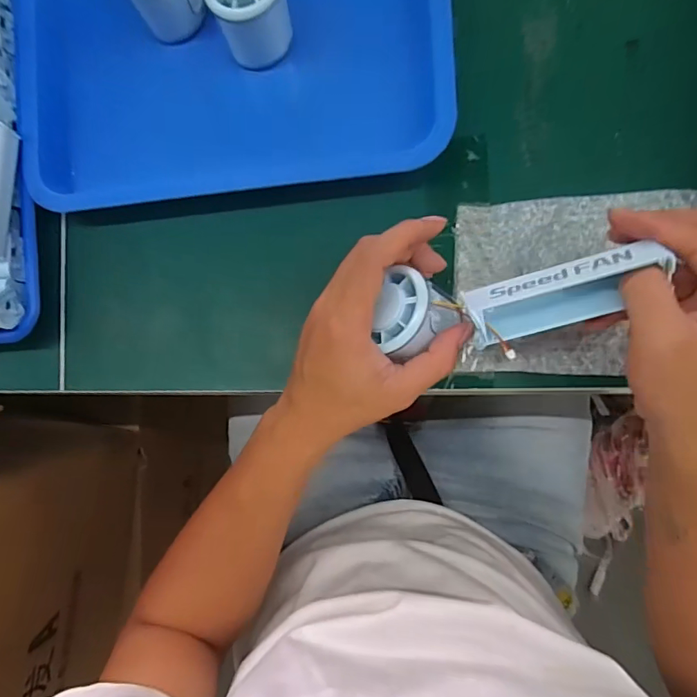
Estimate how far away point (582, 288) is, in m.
0.255
